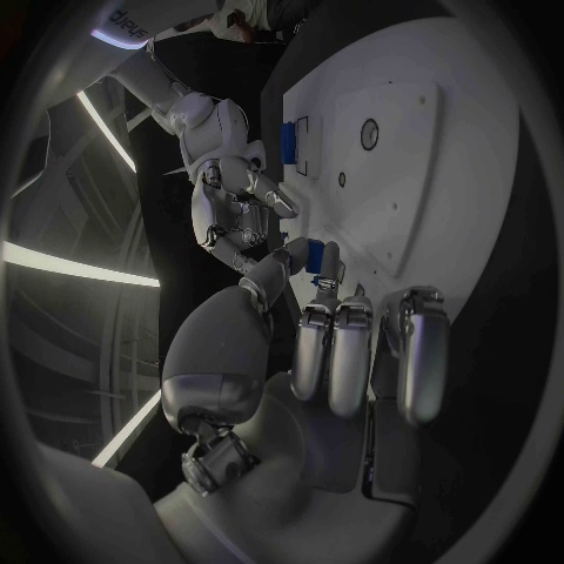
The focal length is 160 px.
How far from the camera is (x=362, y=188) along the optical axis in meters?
0.123

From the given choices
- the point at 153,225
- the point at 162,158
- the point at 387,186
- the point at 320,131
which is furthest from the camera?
the point at 153,225

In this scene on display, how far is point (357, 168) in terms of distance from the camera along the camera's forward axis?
123mm

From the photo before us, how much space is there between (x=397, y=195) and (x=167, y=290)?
157.2cm

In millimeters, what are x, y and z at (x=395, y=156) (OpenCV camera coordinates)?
(78, -72, 83)

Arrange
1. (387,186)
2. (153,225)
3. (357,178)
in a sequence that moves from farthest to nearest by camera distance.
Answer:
1. (153,225)
2. (357,178)
3. (387,186)

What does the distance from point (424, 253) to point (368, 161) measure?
0.246 feet

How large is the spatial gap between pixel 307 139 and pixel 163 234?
1.464 metres

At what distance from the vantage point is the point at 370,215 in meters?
0.121

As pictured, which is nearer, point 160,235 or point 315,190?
point 315,190

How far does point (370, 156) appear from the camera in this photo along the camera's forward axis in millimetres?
105

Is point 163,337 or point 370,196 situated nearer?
point 370,196

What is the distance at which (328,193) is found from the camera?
19.3cm

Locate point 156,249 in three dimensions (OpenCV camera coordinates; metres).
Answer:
(-1.148, -0.240, 1.156)

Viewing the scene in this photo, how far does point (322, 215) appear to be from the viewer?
0.219 metres

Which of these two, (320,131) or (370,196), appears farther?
(320,131)

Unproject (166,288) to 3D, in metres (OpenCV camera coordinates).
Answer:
(-1.056, 0.039, 1.197)

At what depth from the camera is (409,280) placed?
0.100m

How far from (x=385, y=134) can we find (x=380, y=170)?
0.024 meters

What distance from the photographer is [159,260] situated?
1.180 meters

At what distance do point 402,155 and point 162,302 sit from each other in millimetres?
1604

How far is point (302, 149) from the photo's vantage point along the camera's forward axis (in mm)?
201

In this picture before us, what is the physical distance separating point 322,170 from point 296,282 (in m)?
0.235
